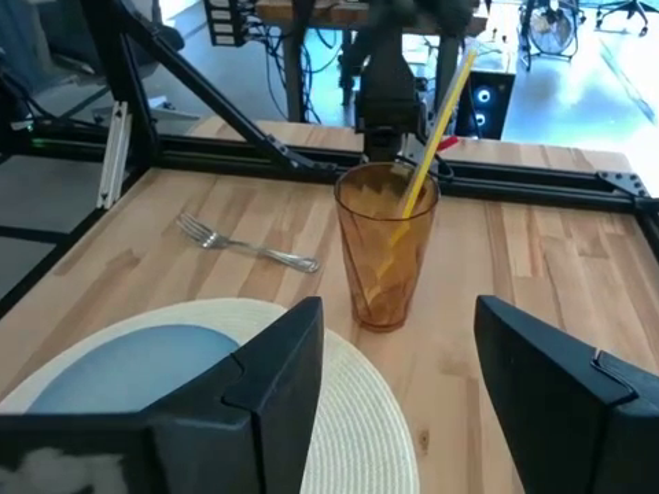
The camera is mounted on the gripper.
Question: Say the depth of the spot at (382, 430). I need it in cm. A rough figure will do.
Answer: 38 cm

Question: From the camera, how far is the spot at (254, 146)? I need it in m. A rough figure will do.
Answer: 0.66 m

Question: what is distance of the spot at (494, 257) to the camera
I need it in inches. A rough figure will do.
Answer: 21 in

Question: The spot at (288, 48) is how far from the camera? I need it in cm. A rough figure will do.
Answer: 165 cm

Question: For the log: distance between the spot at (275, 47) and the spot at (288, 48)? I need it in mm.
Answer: 89 mm

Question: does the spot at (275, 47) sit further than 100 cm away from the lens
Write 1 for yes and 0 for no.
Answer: 1

